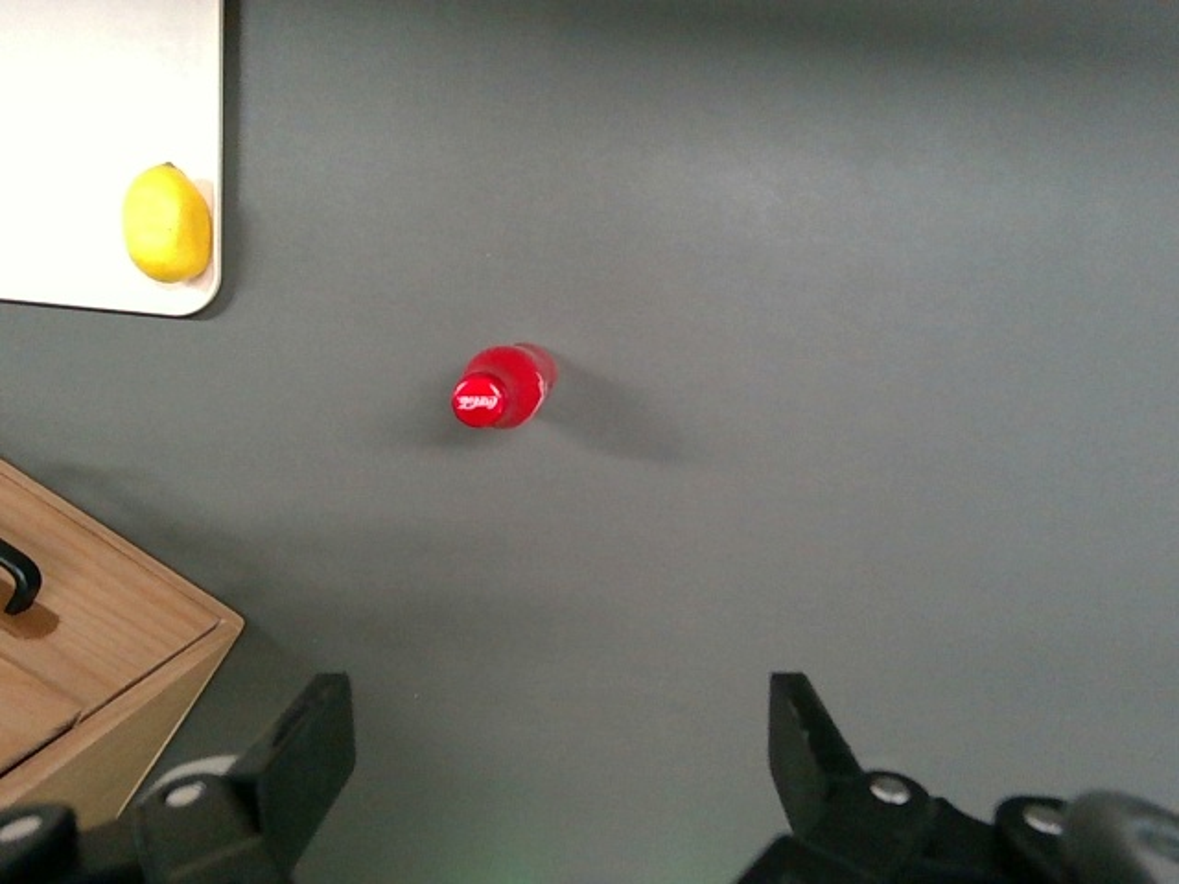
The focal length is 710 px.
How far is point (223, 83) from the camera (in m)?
0.523
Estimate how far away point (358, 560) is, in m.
0.587
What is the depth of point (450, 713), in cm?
60.9
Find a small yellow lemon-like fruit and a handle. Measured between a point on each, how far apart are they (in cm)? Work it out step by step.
Small yellow lemon-like fruit: pixel (166, 212), depth ≈ 49.7 cm
Handle: pixel (23, 569), depth ≈ 45.3 cm
Offset in the image plane ≈ 25.4 cm
Depth offset = 49.7 − 45.3 = 4.4 cm
Straight-line distance = √(offset in the image plane² + depth offset²) = √(25.4² + 4.4²) = 25.8 cm
